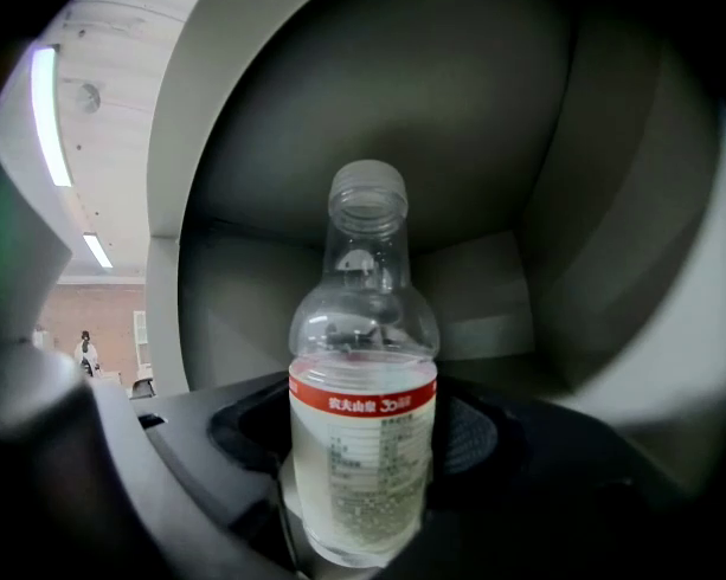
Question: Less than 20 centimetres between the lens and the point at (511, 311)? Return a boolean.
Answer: false

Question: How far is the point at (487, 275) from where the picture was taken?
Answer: approx. 29.5 centimetres

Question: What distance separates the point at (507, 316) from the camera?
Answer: approx. 27.4 centimetres

